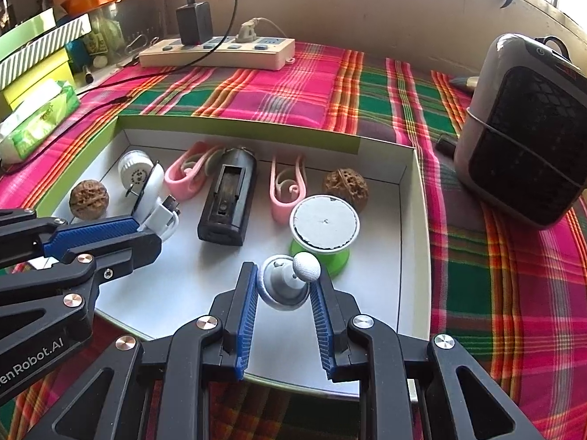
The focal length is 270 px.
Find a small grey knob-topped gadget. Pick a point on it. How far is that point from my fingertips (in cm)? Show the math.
Where the fingertips would meet: pixel (283, 277), depth ≈ 12.9 cm
Small grey knob-topped gadget: pixel (284, 279), depth ≈ 10.8 cm
Ahead = object depth − fingertip depth = 10.8 − 12.9 = -2.1 cm
Right of the fingertips ≈ 0.0 cm
Down from the fingertips ≈ -0.5 cm
Straight-line distance = √(ahead² + right² + down²) = √((-2.1)² + 0.0² + (-0.5)²) = 2.2 cm
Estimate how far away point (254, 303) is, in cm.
10.1
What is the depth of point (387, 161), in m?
0.169
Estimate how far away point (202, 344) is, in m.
0.070
